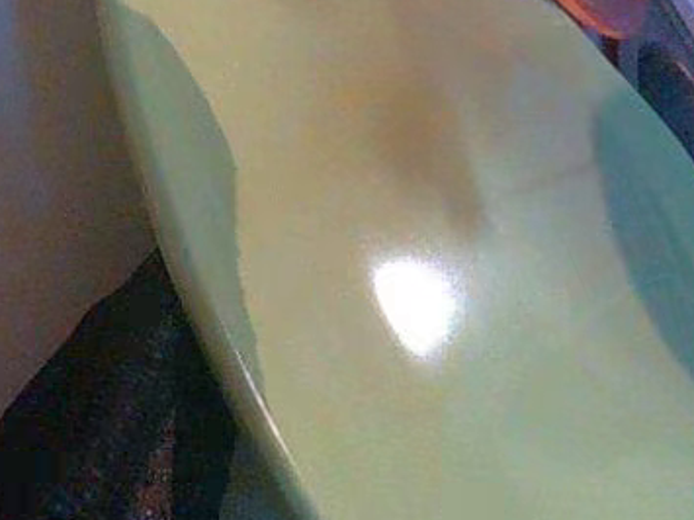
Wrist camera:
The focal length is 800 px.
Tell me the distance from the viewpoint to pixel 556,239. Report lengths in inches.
7.3
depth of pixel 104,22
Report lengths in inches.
3.2
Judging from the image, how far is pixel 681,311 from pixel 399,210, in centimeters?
11.5
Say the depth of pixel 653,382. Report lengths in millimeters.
186
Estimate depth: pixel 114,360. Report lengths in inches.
2.7
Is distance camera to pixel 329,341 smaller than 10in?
Yes
